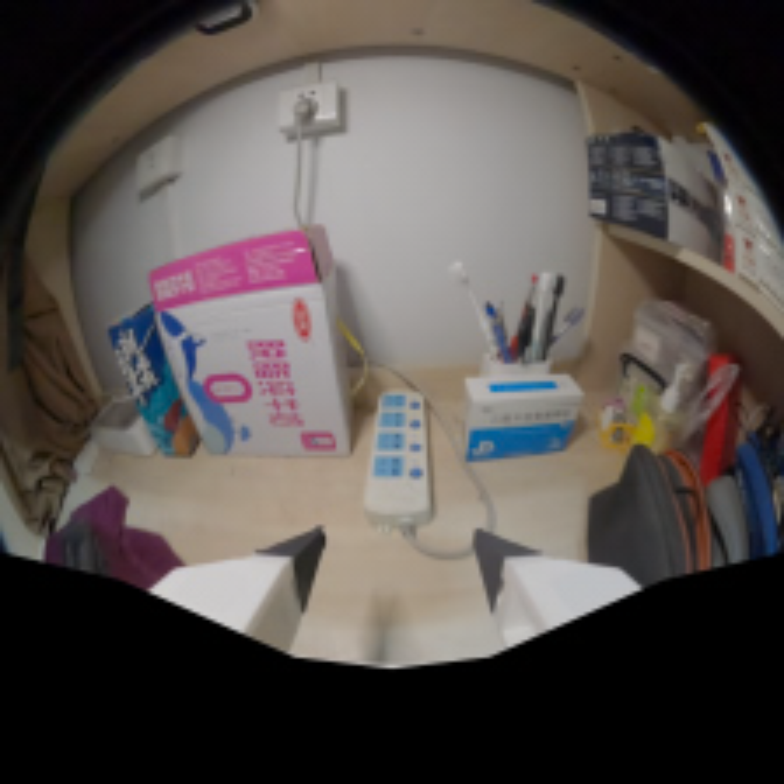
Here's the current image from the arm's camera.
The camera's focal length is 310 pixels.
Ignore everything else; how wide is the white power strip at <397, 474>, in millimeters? To fit around the white power strip at <397, 474>, the fingers should spread 63 millimeters.
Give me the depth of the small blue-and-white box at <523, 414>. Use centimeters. Looking through the camera, the small blue-and-white box at <523, 414> is about 33.4 centimeters away.
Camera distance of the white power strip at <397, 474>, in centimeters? The camera is separated from the white power strip at <397, 474> by 32.3 centimeters.
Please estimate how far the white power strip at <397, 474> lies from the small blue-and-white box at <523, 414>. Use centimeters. The distance of the white power strip at <397, 474> from the small blue-and-white box at <523, 414> is about 16.1 centimeters.
